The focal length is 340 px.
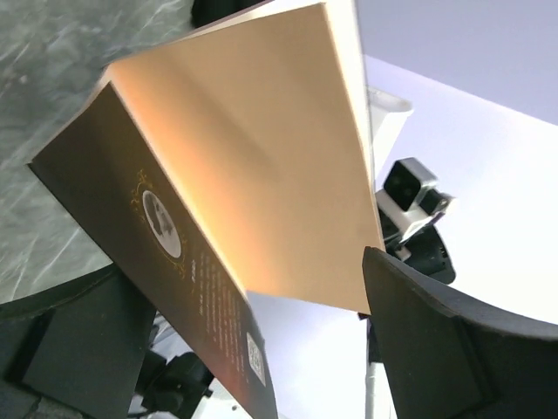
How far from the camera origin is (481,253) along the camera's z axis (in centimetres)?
76.1

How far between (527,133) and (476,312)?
89.1 centimetres

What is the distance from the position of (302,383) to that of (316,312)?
0.544ft

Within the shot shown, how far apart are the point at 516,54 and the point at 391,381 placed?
2.443ft

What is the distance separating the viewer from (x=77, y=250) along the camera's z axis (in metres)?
0.331

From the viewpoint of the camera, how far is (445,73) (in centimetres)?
76.9

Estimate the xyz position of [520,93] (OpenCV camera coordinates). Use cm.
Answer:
(52.0, -25.3, 72.5)

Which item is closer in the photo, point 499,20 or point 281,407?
point 499,20

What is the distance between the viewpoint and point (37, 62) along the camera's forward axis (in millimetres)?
215

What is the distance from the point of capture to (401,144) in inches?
31.68

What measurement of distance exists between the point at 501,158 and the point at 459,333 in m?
0.862

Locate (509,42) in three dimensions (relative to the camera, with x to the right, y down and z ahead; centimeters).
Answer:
(41.7, -30.5, 60.7)

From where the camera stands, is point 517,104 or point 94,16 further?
point 517,104

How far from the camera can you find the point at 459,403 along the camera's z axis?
72mm

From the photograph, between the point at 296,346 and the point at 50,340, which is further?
the point at 296,346

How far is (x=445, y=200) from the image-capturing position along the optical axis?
0.326 m

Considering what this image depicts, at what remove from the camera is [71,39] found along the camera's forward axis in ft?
0.758
